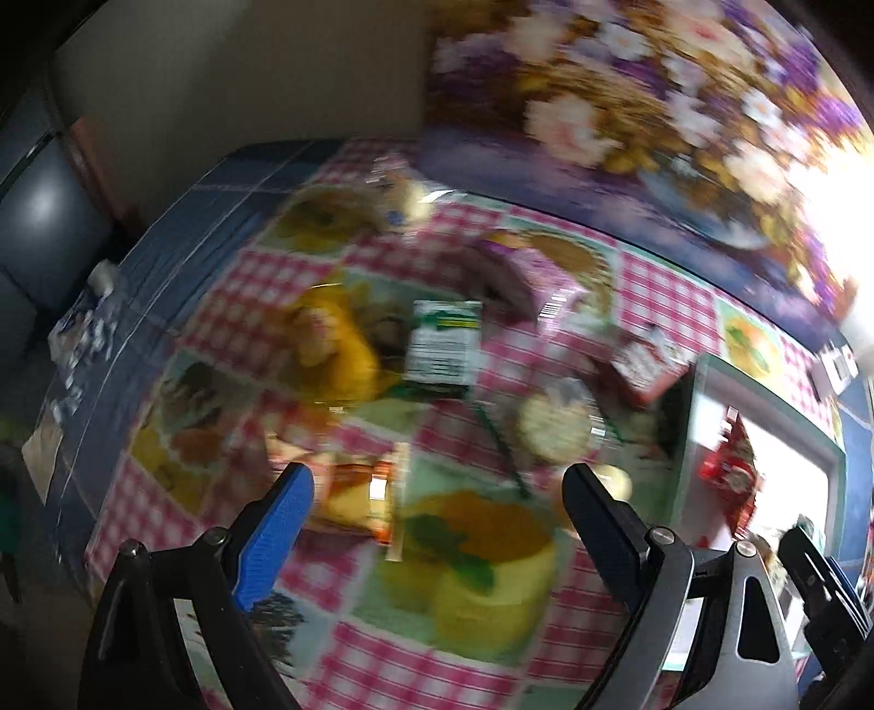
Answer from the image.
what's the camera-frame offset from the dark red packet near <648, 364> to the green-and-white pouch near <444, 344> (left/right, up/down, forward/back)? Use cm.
14.5 cm to the left, 1.1 cm up, 1.1 cm forward
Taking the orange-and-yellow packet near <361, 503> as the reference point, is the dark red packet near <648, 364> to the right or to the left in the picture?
right
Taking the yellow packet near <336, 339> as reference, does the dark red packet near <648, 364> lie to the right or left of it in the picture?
right
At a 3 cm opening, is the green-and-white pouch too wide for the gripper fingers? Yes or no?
yes
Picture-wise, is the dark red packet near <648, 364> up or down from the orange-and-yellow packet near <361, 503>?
up
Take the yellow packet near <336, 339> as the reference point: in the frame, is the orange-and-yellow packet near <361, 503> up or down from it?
down
